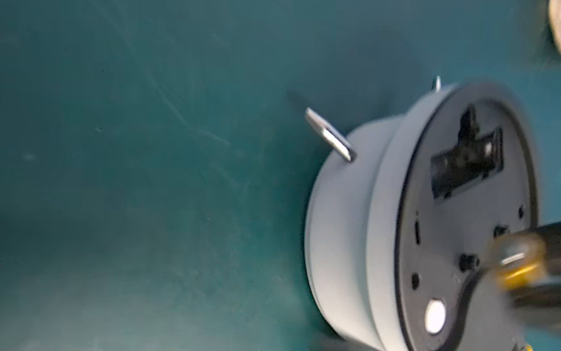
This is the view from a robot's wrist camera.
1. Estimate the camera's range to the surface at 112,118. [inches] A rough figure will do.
~6 in
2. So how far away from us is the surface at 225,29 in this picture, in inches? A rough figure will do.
~7 in
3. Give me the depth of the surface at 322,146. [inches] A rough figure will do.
~8 in
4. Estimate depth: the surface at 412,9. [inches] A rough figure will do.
~10 in
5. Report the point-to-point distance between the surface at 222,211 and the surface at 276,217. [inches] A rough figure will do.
~1 in
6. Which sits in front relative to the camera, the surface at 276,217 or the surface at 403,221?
the surface at 403,221
